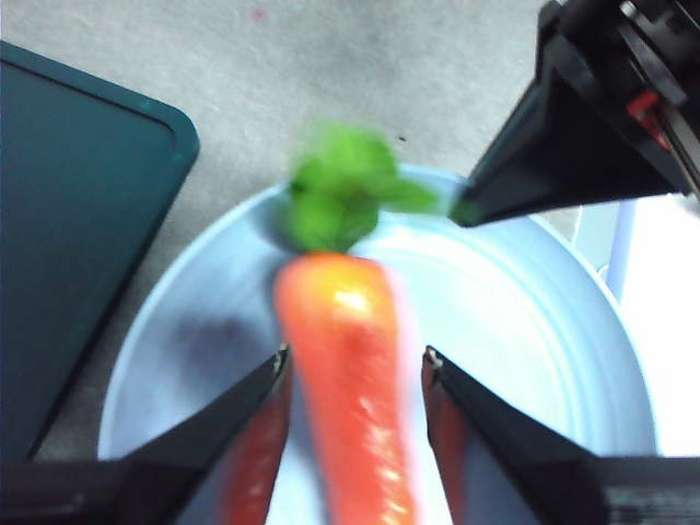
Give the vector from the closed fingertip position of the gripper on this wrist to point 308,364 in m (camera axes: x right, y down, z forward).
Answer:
(-0.018, 0.011, 0.052)

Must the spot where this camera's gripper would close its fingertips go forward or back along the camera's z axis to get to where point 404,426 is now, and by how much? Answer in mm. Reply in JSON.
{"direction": "forward", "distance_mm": 54}

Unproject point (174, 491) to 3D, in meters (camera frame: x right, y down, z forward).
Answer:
(-0.024, 0.030, 0.065)

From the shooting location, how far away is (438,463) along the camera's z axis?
11.8cm

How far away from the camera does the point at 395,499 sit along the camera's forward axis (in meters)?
0.18

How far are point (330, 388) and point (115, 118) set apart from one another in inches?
8.99

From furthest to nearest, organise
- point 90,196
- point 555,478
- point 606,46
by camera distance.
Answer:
1. point 90,196
2. point 606,46
3. point 555,478

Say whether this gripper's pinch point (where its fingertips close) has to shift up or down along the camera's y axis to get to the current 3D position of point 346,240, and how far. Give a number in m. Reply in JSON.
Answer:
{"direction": "up", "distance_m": 0.037}

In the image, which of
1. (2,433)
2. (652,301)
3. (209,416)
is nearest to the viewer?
(209,416)

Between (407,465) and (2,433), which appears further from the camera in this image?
(2,433)

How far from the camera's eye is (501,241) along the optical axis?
27.1 centimetres

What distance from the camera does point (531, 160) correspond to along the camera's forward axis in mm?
185

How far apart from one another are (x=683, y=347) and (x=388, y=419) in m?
0.23

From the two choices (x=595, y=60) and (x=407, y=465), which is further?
(x=407, y=465)

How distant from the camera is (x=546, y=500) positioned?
0.07 meters

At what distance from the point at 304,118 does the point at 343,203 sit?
0.450ft

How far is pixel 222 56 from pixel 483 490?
323mm

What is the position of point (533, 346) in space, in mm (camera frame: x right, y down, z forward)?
(94, 45, 267)

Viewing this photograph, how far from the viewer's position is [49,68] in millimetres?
306

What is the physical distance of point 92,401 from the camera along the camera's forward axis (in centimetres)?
25.9

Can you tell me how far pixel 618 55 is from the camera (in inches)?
5.77

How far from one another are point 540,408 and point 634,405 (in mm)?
45

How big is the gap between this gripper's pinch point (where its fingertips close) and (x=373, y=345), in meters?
0.05

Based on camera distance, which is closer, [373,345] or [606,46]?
[606,46]

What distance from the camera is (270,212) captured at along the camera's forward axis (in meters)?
0.23

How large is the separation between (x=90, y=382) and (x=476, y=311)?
0.21 m

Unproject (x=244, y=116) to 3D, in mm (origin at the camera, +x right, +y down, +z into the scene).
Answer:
(-74, -95, 322)
